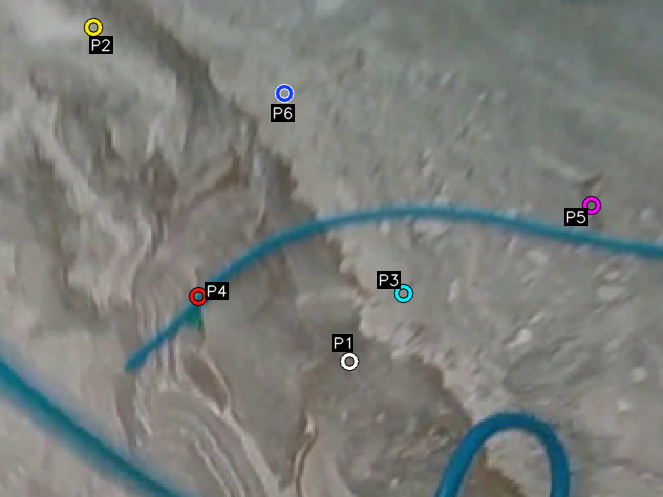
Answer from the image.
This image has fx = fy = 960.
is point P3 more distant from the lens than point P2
no
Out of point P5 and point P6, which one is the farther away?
point P6
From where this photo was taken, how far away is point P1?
~18.2 cm
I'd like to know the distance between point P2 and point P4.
~10.4 cm
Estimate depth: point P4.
~19.8 cm
